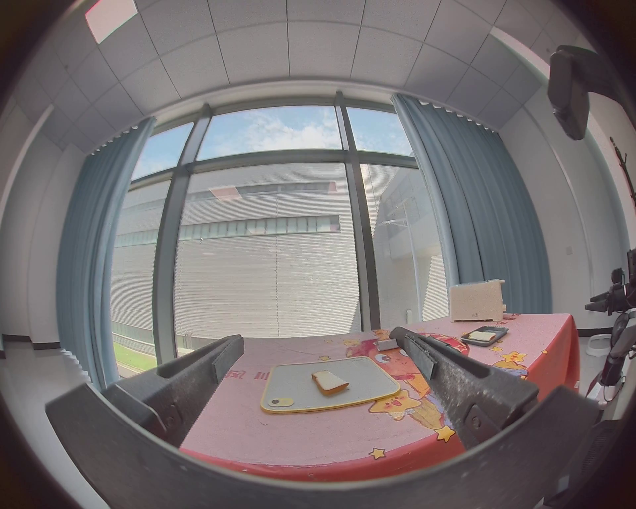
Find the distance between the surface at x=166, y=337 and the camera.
917mm
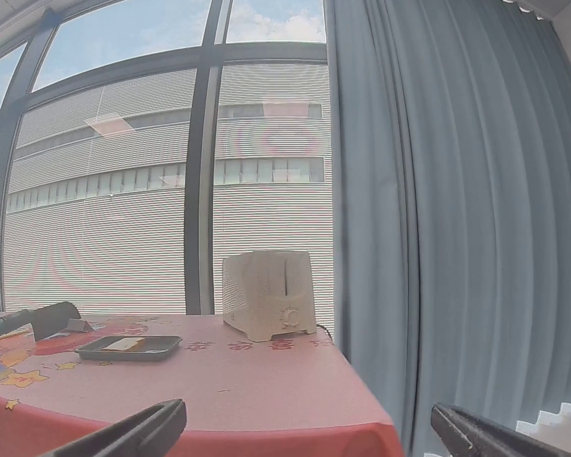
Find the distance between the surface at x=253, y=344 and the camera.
420mm
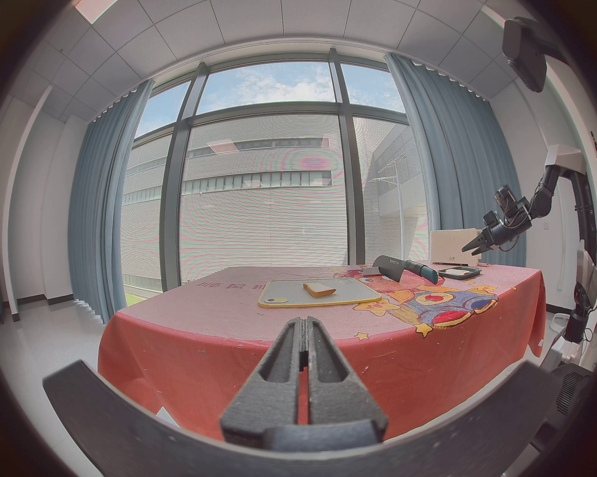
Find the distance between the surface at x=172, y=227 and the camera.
1130mm
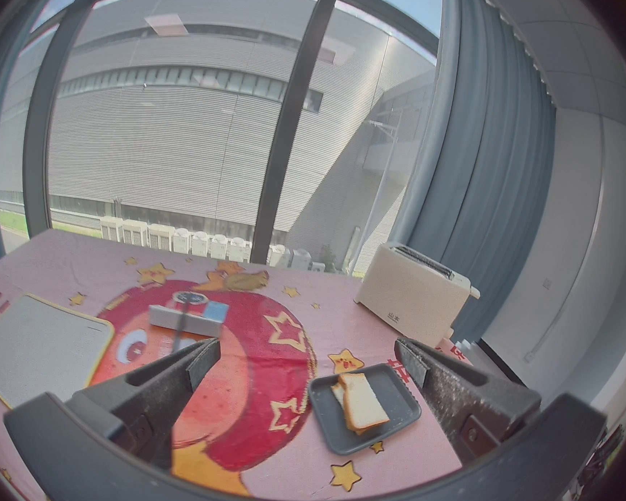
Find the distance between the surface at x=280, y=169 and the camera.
657mm
